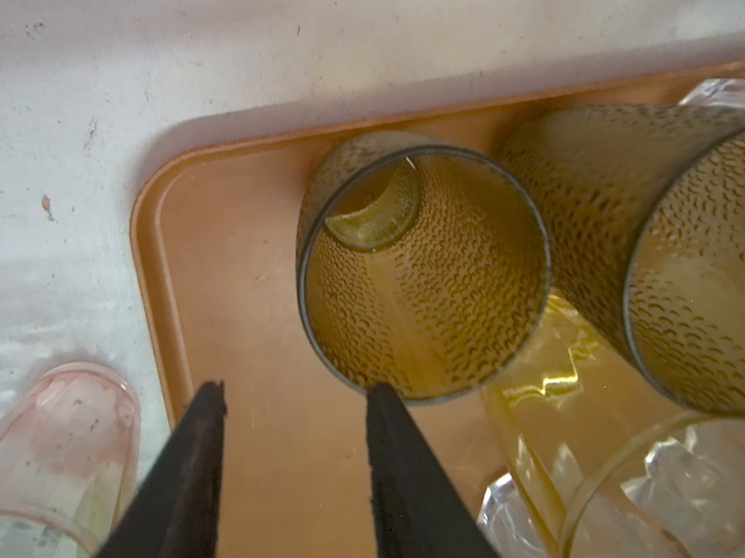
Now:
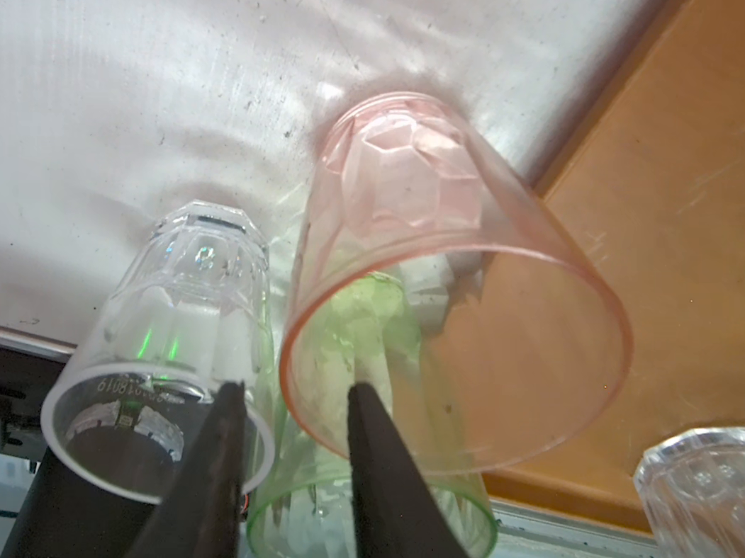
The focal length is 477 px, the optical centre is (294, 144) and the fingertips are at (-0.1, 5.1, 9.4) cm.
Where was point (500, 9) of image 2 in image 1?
[67, 298]
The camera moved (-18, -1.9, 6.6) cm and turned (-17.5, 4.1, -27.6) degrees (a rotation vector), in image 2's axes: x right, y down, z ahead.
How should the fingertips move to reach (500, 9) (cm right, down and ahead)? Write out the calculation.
Match in image 1: (67, 298)
Lens distortion: small
With the camera's turn undone = (67, 298) rotated by (17.5, -4.1, 27.6) degrees = (16, 24)
Shift in x = 16 - 500 = -484 px
Pixels from centre = 16 - 294 = -278 px
Depth = (focal length × move right - pixels from centre × move ahead) / shift = (477 × (-18) - (-278) × 6.6) / (-484) = (-8586 - (-1834.8)) / (-484) = -6751.2 / (-484) = 13.9 cm
Right of the camera ≈ 6.1 cm
Down from the camera ≈ -3.7 cm
From the fingertips = (right, down, depth) - fingertips = (6.1, -3.7, 13.9) - (-0.1, 5.1, 9.4) = (6.2, -8.8, 4.5) cm
Is that point where the fingertips would close? no
